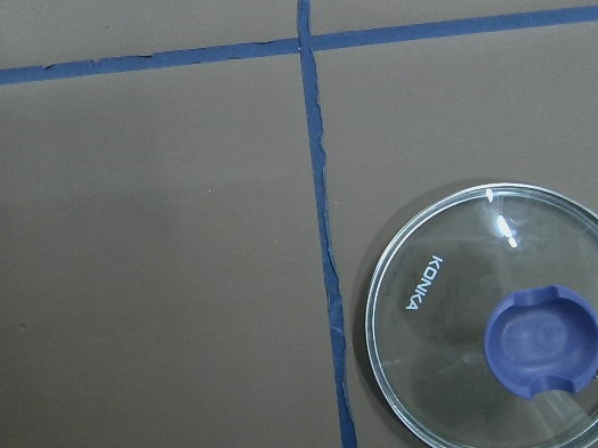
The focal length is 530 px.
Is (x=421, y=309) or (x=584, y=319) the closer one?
(x=584, y=319)

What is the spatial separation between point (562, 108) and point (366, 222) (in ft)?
0.470

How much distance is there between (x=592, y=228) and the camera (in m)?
0.331

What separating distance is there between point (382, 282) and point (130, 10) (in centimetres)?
23.6

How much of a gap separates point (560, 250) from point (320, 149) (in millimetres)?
163

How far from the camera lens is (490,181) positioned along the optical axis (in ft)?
1.102

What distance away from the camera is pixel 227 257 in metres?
0.335

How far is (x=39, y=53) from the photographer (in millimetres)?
335

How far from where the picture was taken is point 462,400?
33.3cm

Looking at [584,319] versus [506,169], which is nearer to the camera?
[584,319]

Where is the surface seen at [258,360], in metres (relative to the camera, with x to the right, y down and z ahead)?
(-0.025, 0.086, 0.335)

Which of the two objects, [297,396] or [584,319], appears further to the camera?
[297,396]

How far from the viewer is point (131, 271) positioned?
0.335 m

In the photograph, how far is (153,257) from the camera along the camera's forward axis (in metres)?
0.335

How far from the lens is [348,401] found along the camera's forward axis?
1.098ft

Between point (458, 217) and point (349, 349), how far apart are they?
0.351 ft

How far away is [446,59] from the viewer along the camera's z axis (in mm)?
336

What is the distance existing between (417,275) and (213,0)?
0.712 feet

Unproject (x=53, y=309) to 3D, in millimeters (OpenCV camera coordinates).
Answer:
(-155, 54, 334)

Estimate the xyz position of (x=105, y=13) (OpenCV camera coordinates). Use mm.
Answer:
(-124, -135, 335)

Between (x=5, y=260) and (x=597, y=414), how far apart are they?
1.251ft
